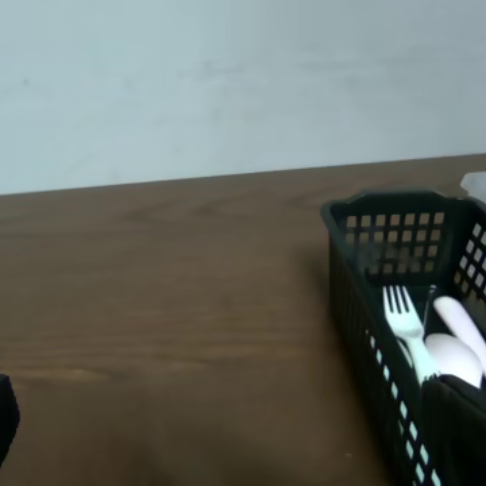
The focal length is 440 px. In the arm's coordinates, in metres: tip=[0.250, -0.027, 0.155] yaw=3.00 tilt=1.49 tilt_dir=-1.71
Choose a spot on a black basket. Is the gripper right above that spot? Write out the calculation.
Black basket: pixel (416, 240)
Where the gripper would land: below the image
Gap right in the image ≈ 0.166 m
Gap up in the image ≈ 0.252 m
Image right, in the arm's axes = (cos(yaw), sin(yaw)) = (cos(3.00), sin(3.00)) = (-0.990, 0.141)
Image up, in the arm's axes = (-sin(yaw), cos(yaw)) = (-0.141, -0.990)
Move = gap right * image right + gap up * image up = 0.166 * (-0.990, 0.141) + 0.252 * (-0.141, -0.990) = (-0.200, -0.226) m
Goal = tip + move = (0.250, -0.027) + (-0.200, -0.226) = (0.050, -0.253) m
Length of the move = sqrt((-0.200)^2 + (-0.226)^2) = 0.302 m
Lined up (within 0.02 m)? 0.302 >= 0.02, so no
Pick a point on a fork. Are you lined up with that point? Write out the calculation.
Fork: pixel (401, 315)
Where the gripper would land: below the image
Gap right in the image ≈ 0.141 m
Gap up in the image ≈ 0.199 m
Image right, in the arm's axes = (cos(yaw), sin(yaw)) = (cos(3.00), sin(3.00)) = (-0.990, 0.141)
Image up, in the arm's axes = (-sin(yaw), cos(yaw)) = (-0.141, -0.990)
Move = gap right * image right + gap up * image up = 0.141 * (-0.990, 0.141) + 0.199 * (-0.141, -0.990) = (-0.168, -0.177) m
Goal = tip + move = (0.250, -0.027) + (-0.168, -0.177) = (0.082, -0.204) m
Length of the move = sqrt((-0.168)^2 + (-0.177)^2) = 0.244 m
Lined up (within 0.02 m)? 0.244 >= 0.02, so no
